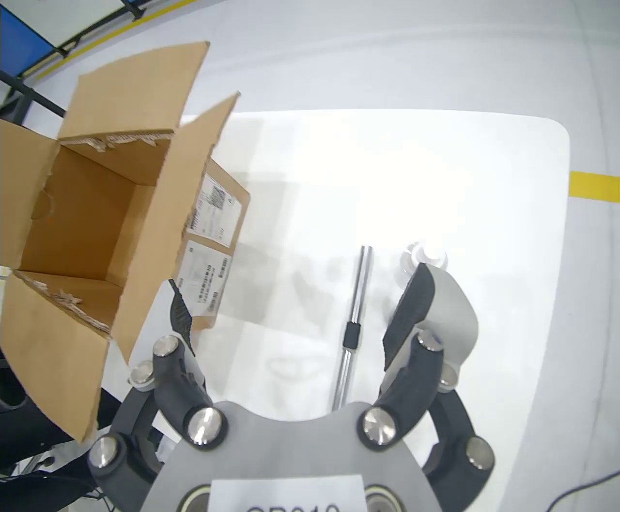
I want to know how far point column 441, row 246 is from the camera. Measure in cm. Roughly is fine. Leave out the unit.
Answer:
29
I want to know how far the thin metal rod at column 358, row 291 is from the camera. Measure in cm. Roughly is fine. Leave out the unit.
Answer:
31
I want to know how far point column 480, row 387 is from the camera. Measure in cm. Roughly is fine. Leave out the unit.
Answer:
25
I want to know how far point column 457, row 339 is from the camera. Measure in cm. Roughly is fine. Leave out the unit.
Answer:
8
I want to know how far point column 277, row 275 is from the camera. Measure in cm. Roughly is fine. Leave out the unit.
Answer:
36
